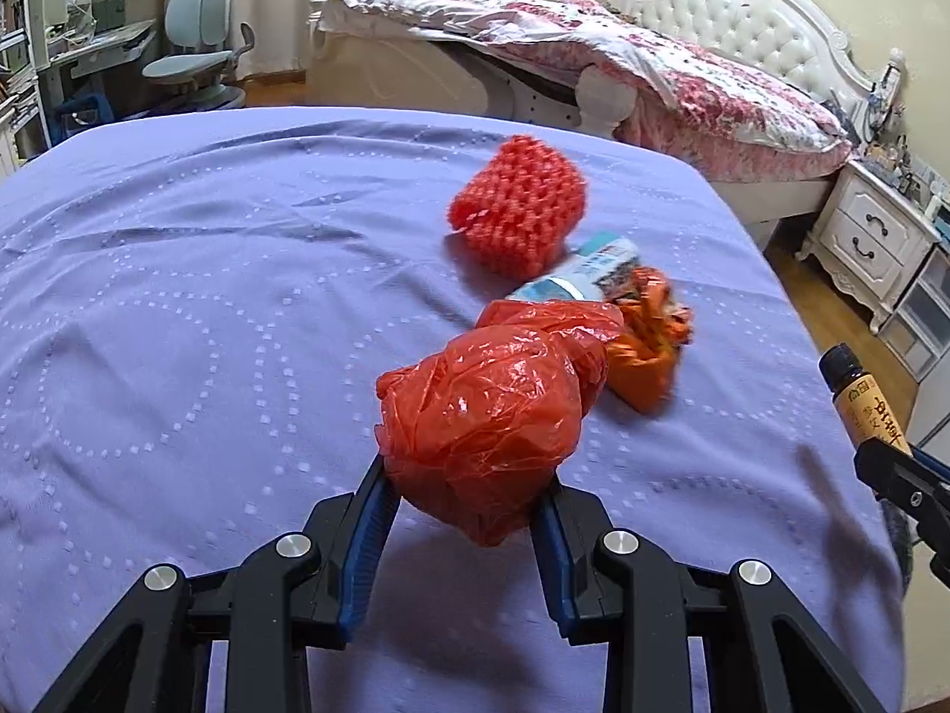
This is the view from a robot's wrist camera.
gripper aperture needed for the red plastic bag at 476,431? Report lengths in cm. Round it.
I'd say 4 centimetres.
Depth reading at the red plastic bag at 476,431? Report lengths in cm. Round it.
9 centimetres.
